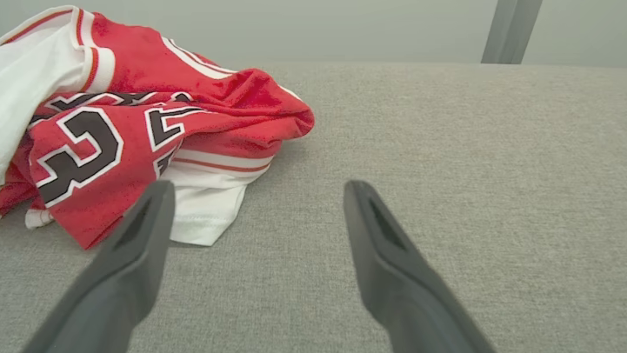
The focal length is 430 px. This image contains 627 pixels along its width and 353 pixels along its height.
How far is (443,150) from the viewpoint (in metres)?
0.35

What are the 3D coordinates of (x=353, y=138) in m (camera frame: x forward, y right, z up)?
(0.356, 0.032, 0.031)

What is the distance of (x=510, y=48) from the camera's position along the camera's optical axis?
0.81 m

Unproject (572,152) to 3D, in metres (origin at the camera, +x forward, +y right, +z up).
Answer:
(0.351, 0.195, 0.018)

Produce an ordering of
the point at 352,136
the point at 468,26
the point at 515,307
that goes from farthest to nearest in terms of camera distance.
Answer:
the point at 468,26
the point at 352,136
the point at 515,307

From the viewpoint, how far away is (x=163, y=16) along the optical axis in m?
0.73

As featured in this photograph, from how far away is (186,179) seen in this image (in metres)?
0.26

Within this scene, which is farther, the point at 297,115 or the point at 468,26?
the point at 468,26

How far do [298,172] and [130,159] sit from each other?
0.13 m

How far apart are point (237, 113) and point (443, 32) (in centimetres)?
61.1

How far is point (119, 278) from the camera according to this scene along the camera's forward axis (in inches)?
2.85

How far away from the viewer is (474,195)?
0.31m

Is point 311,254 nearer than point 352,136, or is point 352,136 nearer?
point 311,254

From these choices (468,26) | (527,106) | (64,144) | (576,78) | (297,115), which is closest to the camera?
(64,144)

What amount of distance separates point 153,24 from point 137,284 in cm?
77.8

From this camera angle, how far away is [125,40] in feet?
0.91

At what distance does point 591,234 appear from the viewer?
0.937 ft

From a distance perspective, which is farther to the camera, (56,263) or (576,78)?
(576,78)

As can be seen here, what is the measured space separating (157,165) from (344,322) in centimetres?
13.5

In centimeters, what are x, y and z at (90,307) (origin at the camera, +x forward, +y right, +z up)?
(6.6, -3.7, -2.2)

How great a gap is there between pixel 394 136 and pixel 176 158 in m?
0.18

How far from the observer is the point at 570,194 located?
1.028 ft

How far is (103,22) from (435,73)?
0.34 metres
